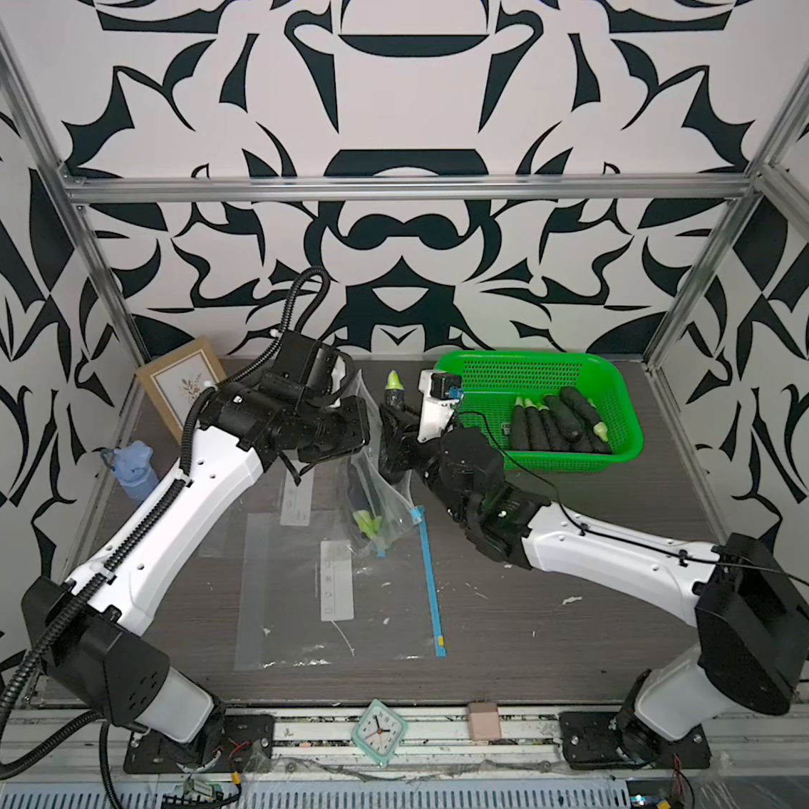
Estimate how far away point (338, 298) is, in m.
1.135
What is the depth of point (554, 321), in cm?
120.5
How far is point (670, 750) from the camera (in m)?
0.642
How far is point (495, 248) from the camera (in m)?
1.058
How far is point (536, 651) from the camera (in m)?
0.847
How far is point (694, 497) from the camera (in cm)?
102.8
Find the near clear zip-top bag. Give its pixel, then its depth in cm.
(361, 603), 88.6 cm
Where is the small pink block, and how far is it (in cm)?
(483, 715), 76.6 cm
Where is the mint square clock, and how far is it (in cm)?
(380, 730), 74.8 cm
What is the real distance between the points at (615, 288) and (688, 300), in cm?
15.0
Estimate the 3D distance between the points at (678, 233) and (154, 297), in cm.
105.9
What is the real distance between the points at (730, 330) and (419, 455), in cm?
73.2
